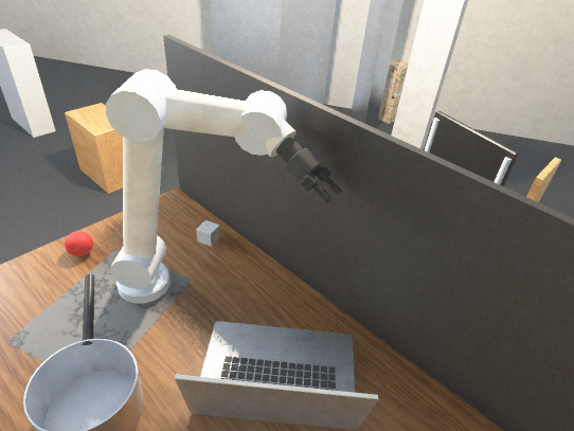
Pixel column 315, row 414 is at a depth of 83.9 cm.
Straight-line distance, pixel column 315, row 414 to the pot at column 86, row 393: 49.9 cm.
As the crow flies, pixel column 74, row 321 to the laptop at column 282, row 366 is 53.3 cm.
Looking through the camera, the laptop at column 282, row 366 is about 100.6 cm away.
